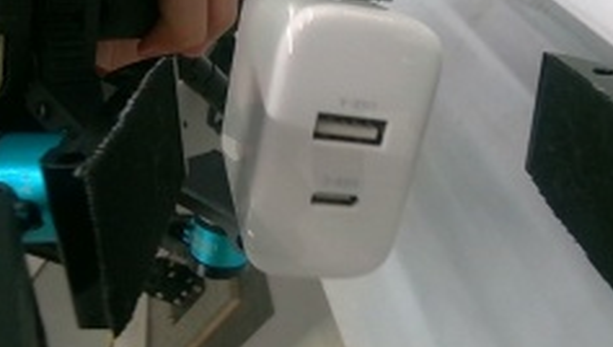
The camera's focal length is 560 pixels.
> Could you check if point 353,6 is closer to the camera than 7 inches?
yes
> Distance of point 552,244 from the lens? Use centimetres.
16.7
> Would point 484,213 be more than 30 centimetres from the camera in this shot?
no
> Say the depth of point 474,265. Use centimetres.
18.5
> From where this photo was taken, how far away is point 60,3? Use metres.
0.149
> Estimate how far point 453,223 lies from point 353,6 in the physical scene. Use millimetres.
129
